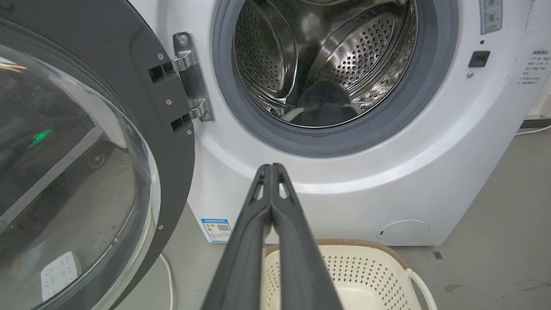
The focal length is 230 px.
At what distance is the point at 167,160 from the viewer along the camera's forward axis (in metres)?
0.32

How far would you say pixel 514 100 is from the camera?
0.32m

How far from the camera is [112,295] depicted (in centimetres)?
22.6

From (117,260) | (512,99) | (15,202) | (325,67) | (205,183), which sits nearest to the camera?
(15,202)

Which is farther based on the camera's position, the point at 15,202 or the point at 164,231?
the point at 164,231

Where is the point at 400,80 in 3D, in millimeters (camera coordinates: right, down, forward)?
(217, -130, 393)

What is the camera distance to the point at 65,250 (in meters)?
0.27

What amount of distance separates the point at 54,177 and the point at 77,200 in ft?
0.15

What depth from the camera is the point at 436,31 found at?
0.950ft

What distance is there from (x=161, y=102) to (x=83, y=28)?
108 millimetres

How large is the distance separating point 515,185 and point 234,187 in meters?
0.90

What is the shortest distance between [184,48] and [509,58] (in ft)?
1.47

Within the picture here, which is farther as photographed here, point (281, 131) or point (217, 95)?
point (281, 131)

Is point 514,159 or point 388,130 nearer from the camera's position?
point 388,130

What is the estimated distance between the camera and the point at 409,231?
527 mm

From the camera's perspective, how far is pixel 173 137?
1.046ft

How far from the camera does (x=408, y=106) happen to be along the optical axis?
0.35m

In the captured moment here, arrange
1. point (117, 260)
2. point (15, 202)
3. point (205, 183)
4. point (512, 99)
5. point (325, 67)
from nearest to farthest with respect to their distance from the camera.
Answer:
point (15, 202) → point (117, 260) → point (512, 99) → point (205, 183) → point (325, 67)

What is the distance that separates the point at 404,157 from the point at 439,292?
1.158 feet

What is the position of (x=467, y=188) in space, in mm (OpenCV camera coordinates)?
(367, 65, 429)

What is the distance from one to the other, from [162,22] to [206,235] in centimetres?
50.3

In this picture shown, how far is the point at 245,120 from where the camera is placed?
392 millimetres

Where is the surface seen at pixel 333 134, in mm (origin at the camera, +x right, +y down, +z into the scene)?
(115, -41, 453)
